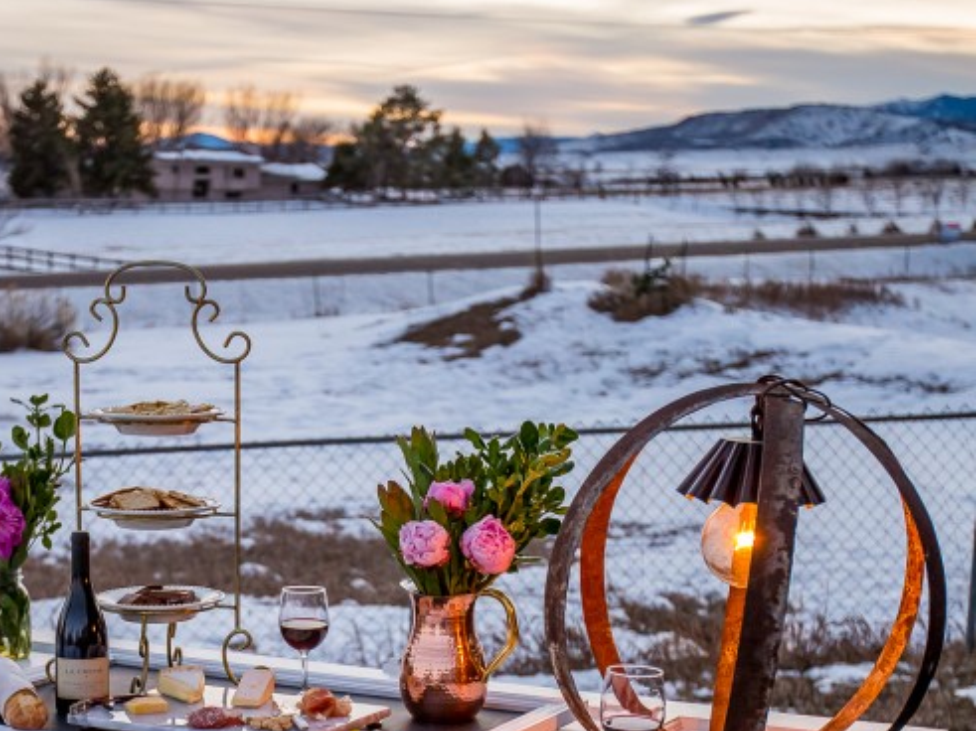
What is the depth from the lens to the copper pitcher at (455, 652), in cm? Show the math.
Opposite edges: (457, 594), (456, 725)
Real size across the view ≈ 28.9 cm
Size in the image = √((457 − 456)² + (725 − 594)²) = 131 px
Focal length ≈ 1740 px
Depth = focal length × real size ÷ size in the image = 1740 × 28.9 ÷ 131 = 383.9 cm
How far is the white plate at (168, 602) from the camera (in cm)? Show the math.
Opposite edges: (97, 602), (224, 602)
Real size across the view ≈ 29.0 cm
Size in the image = 224 − 97 = 127 px
Depth = focal length × real size ÷ size in the image = 1740 × 29.0 ÷ 127 = 397.3 cm
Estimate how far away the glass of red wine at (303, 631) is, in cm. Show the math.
Opposite edges: (303, 585), (303, 689)
Real size across the view ≈ 22.9 cm
Size in the image = 689 − 585 = 104 px
Depth = focal length × real size ÷ size in the image = 1740 × 22.9 ÷ 104 = 383.1 cm
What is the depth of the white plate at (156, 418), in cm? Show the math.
Opposite edges: (87, 417), (225, 415)
Real size across the view ≈ 32.4 cm
Size in the image = √((225 − 87)² + (417 − 415)²) = 138 px
Depth = focal length × real size ÷ size in the image = 1740 × 32.4 ÷ 138 = 408.5 cm
